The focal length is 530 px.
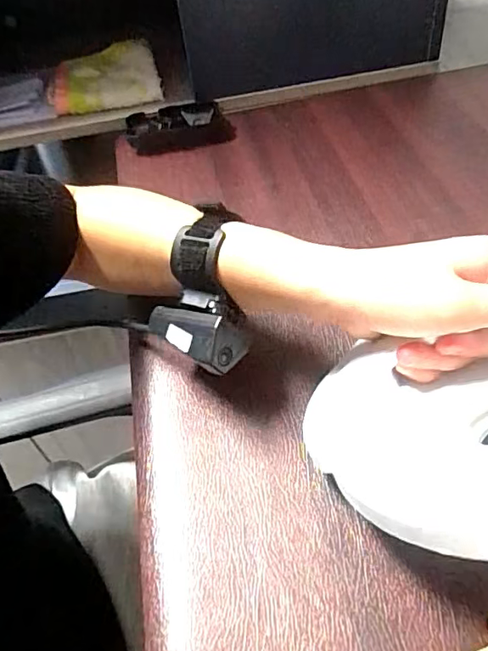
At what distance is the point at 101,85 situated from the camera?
64.1 cm

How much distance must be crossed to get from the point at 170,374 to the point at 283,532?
0.135 m

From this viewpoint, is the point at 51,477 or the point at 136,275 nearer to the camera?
the point at 136,275

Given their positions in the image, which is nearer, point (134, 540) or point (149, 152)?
point (134, 540)

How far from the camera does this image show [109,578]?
1.563 feet

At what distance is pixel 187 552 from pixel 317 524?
0.252ft

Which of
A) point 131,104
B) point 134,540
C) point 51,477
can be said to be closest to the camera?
point 134,540

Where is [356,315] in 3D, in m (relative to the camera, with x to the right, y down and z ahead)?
(0.059, -0.006, 0.277)

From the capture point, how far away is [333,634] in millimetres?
292

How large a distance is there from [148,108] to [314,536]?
0.507 meters

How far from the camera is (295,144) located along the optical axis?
22.65 inches

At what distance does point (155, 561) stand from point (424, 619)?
0.486 feet

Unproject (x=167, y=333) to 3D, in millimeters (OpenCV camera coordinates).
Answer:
(-50, 3, 349)

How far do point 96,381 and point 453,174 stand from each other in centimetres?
41.9

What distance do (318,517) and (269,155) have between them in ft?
1.264

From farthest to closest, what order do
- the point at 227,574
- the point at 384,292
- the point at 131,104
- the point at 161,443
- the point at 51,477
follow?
the point at 131,104
the point at 51,477
the point at 161,443
the point at 227,574
the point at 384,292

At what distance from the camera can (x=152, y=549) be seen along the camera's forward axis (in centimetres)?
32.8

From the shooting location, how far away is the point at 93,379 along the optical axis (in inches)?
21.40

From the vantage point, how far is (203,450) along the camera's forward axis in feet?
1.179

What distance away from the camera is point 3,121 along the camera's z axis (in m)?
0.626

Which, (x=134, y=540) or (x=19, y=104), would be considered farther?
(x=19, y=104)

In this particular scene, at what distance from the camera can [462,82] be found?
0.623 m

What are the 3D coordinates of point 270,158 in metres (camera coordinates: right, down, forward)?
(0.029, -0.186, 0.566)
